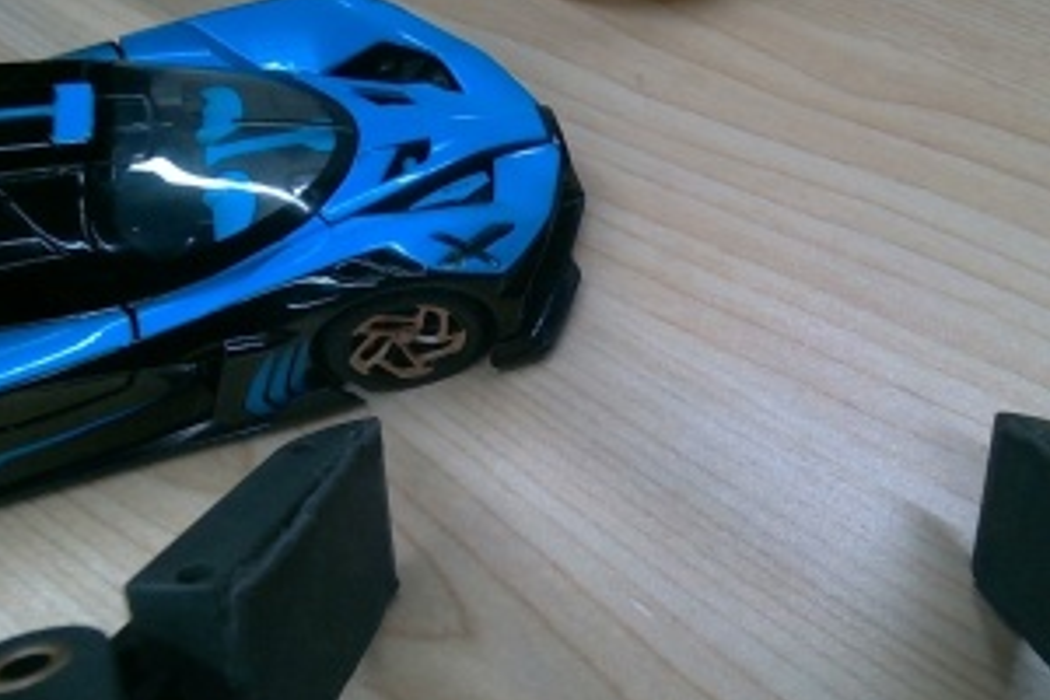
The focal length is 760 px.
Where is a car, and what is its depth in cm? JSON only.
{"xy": [208, 278], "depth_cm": 9.7}
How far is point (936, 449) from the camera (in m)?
0.11
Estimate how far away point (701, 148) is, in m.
0.14
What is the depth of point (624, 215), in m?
0.13
